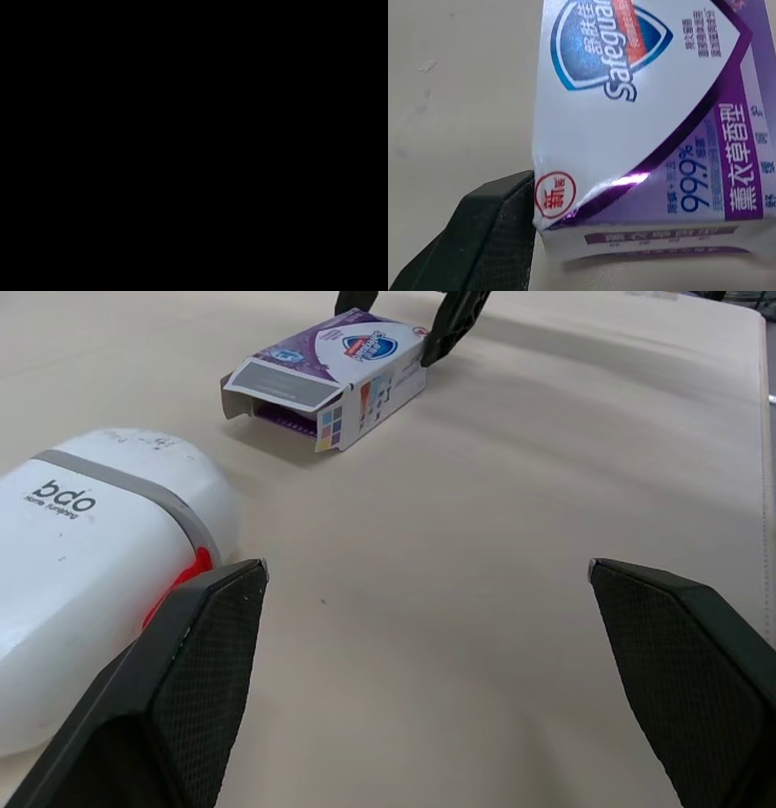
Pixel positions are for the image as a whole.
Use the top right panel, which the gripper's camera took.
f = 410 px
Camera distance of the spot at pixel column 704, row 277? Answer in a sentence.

Measured from the camera, the spot at pixel column 704, row 277 is 0.104 meters away.

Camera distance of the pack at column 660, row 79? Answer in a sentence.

Measured from the camera, the pack at column 660, row 79 is 0.091 meters away.

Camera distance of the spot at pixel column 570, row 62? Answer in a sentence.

Measured from the camera, the spot at pixel column 570, row 62 is 0.096 meters away.

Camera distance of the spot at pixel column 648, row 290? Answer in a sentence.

Measured from the camera, the spot at pixel column 648, row 290 is 0.105 meters away.

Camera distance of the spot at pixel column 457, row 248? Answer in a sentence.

Measured from the camera, the spot at pixel column 457, row 248 is 0.066 meters away.

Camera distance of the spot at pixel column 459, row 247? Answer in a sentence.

Measured from the camera, the spot at pixel column 459, row 247 is 0.066 meters away.

